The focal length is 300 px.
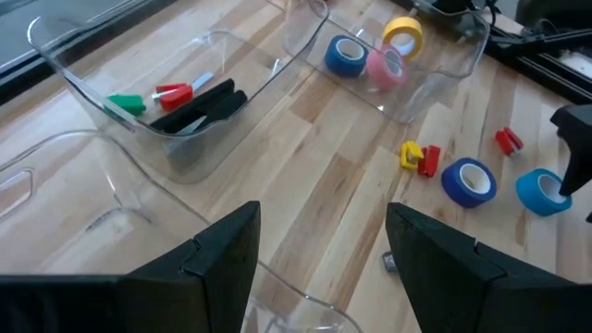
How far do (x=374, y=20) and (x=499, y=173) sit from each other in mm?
339

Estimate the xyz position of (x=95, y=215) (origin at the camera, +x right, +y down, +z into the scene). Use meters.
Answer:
(-0.192, 0.044, 0.282)

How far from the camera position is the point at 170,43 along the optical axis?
0.406 meters

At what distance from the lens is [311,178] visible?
1.176 ft

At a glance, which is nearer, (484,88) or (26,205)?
(26,205)

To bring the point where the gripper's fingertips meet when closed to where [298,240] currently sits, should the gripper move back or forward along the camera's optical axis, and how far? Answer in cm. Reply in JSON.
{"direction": "forward", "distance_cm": 20.8}

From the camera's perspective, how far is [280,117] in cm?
39.0

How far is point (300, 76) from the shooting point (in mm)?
434

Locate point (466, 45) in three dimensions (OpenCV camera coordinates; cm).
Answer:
(32.9, -24.2, 57.9)

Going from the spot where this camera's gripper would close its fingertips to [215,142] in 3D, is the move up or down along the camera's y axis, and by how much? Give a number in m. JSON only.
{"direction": "up", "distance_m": 0.050}

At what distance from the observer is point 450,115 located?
0.473 meters

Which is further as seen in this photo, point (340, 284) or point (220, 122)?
point (340, 284)

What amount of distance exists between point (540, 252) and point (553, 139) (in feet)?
0.775

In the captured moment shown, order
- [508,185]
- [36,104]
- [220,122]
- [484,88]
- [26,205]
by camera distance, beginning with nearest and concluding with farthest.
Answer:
1. [220,122]
2. [26,205]
3. [36,104]
4. [508,185]
5. [484,88]

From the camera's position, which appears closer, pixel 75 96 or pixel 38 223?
pixel 38 223

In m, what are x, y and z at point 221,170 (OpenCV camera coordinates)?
(-0.086, 0.001, 0.336)

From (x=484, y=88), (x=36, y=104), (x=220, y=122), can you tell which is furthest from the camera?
(x=484, y=88)

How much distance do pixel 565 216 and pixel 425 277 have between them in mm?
493

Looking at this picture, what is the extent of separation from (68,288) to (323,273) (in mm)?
294

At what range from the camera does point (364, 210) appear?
355 millimetres

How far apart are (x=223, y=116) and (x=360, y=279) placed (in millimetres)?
231

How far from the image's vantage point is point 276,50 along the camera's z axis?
0.450 m

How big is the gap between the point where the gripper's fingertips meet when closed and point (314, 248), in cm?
21.8

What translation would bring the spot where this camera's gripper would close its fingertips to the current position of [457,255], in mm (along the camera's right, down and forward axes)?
(26, 1, -42)

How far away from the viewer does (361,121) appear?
420mm

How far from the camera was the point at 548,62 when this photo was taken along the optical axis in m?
0.589

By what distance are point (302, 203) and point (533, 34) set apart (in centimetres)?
64.2
